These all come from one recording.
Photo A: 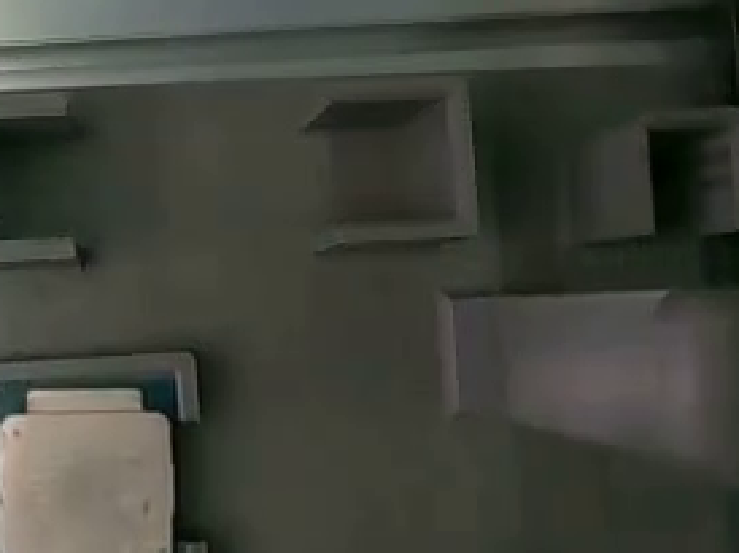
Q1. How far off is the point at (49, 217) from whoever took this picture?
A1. It's 27cm away.

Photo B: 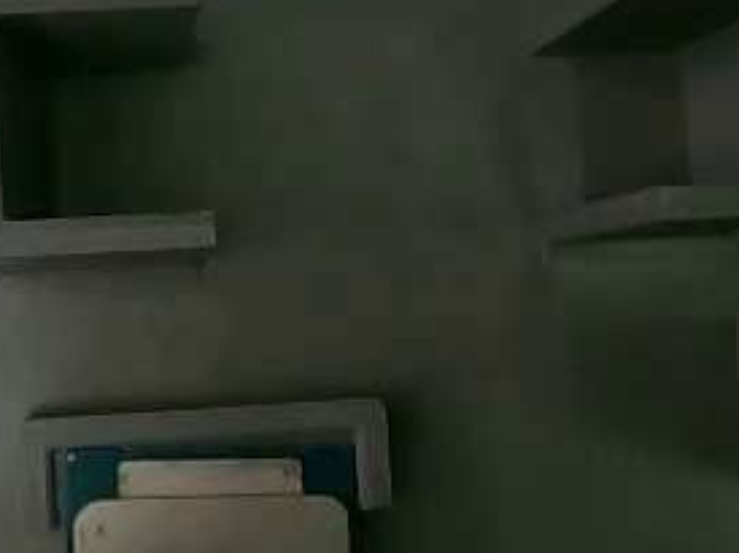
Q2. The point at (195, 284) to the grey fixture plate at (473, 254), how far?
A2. My estimate is 5cm.

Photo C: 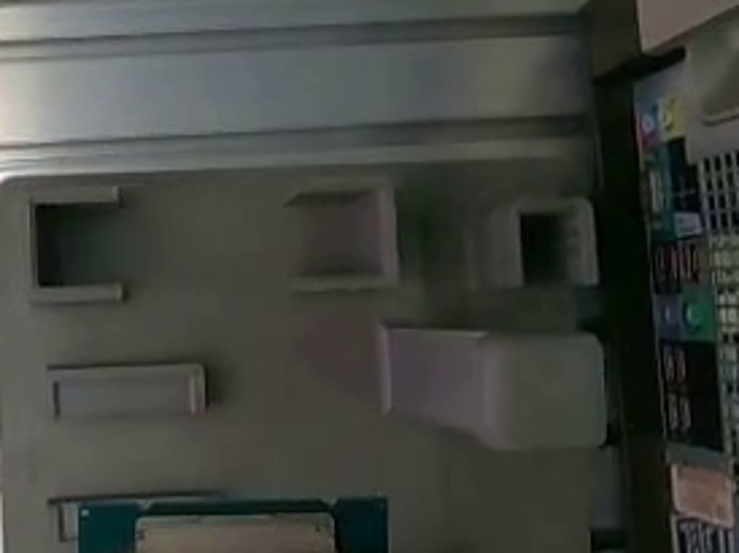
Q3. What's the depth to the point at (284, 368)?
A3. I'd estimate 40cm.

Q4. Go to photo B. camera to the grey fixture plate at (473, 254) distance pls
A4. I'd say 19cm.

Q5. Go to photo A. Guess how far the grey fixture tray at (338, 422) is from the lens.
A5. Looks like 29cm.

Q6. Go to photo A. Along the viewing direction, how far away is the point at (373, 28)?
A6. Its depth is about 30cm.

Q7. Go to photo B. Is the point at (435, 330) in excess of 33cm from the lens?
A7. No.

